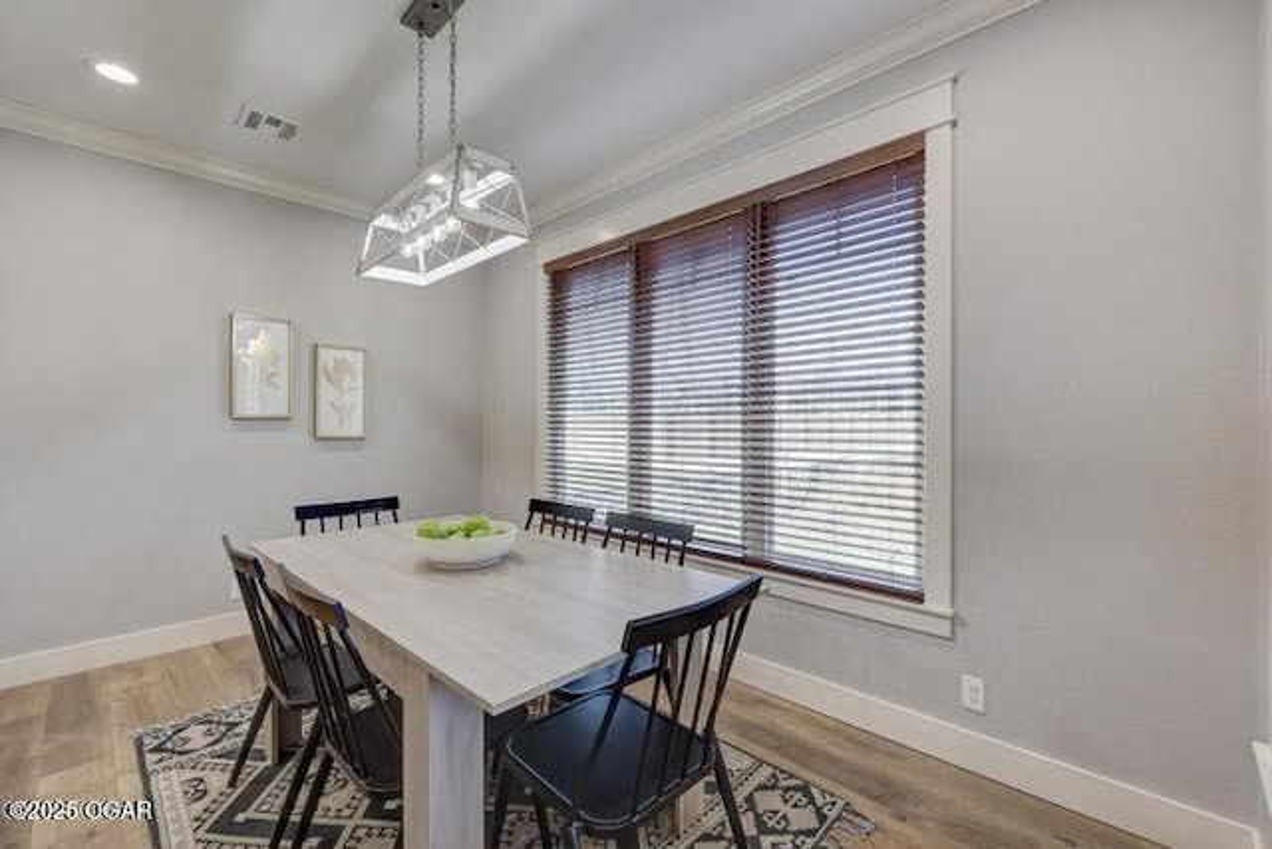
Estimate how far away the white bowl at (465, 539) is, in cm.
190.5
